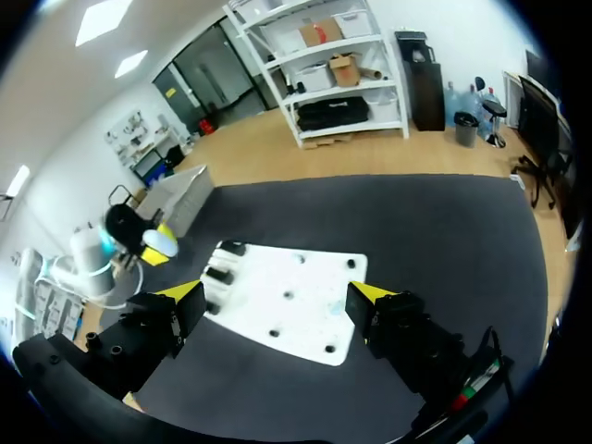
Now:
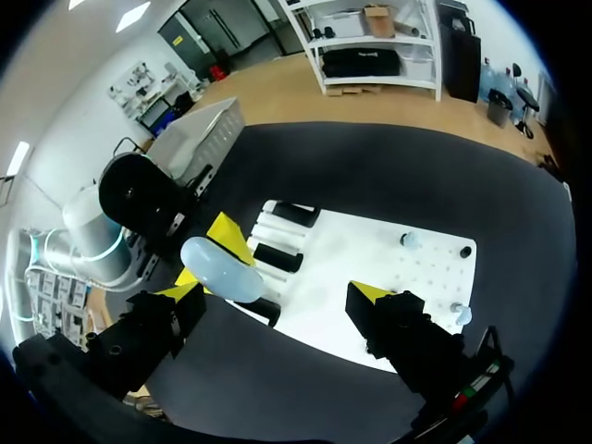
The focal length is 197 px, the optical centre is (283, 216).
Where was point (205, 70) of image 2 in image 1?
[195, 124]
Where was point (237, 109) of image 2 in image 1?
[207, 174]
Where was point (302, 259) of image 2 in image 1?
[233, 277]
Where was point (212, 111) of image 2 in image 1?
[189, 175]
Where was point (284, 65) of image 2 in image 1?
[266, 119]
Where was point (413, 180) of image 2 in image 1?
[317, 218]
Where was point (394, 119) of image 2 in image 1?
[363, 164]
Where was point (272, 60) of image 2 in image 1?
[256, 115]
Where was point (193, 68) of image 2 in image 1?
[184, 122]
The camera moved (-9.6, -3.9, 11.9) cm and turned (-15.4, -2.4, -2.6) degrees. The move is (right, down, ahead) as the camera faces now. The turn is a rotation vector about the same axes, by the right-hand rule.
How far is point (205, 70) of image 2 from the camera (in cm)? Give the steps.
In image 1: (195, 124)
Lens distortion: too large to triangulate
Depth by eye ≈ 311.9 cm
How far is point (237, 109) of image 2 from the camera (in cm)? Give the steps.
In image 1: (207, 174)
Lens distortion: too large to triangulate
Depth by eye ≈ 40.7 cm
